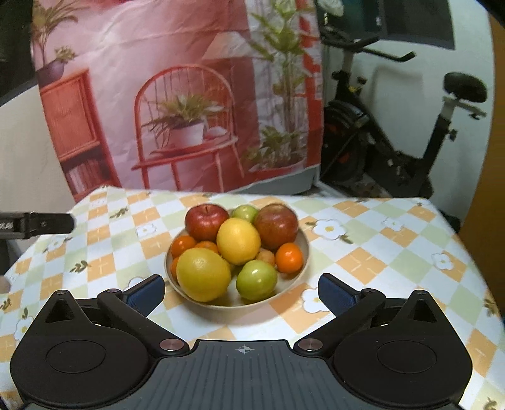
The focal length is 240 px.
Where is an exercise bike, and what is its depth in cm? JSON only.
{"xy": [356, 147], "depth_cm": 108.6}
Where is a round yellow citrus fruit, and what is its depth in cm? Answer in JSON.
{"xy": [204, 275], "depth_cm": 23.6}
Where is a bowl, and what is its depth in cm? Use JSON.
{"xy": [284, 281], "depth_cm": 27.5}
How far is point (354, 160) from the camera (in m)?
1.13
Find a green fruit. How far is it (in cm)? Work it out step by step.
Location: (256, 279)
Edges: (247, 299), (266, 262)
Size in the image = sqrt((266 - 247)^2 + (299 - 262)^2) = 42 px
Physical size: about 4.5 cm
Depth = focal length * physical size / size in the image = 240 * 4.5 / 42 = 25.7 cm
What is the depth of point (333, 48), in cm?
95.9
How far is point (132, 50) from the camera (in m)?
0.60
